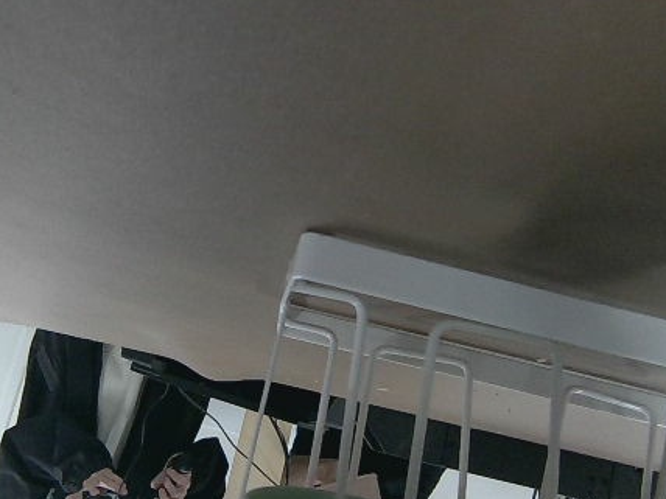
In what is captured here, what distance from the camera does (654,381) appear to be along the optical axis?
1.046 feet

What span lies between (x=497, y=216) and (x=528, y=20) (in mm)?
77

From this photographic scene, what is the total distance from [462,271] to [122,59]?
0.386 ft

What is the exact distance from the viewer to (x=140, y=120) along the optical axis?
0.542 feet

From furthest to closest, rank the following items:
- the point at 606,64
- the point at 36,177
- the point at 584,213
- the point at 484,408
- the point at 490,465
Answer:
the point at 490,465 > the point at 484,408 > the point at 36,177 > the point at 584,213 > the point at 606,64

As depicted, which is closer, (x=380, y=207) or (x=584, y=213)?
(x=584, y=213)

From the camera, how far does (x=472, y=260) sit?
0.210 meters

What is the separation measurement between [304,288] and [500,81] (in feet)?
0.421

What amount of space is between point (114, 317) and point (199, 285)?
0.722ft

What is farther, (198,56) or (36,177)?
(36,177)

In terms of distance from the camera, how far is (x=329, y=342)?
0.332 meters

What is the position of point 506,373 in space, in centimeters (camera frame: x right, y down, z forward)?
(8.1, 5.8, 33.9)

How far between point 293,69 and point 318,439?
0.202 m

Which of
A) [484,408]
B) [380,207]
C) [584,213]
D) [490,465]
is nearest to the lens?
[584,213]

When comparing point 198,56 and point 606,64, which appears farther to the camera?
point 198,56

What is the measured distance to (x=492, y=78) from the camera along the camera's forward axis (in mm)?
117

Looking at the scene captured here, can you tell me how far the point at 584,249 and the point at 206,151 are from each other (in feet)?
0.314

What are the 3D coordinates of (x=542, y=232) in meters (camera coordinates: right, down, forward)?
(0.050, -0.004, 0.176)

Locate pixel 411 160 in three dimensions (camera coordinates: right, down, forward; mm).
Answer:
(16, -19, 154)

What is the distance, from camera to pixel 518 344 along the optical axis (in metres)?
0.307

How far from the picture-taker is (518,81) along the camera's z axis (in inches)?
4.59

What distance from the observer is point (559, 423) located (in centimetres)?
23.3

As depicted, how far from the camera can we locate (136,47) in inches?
5.24
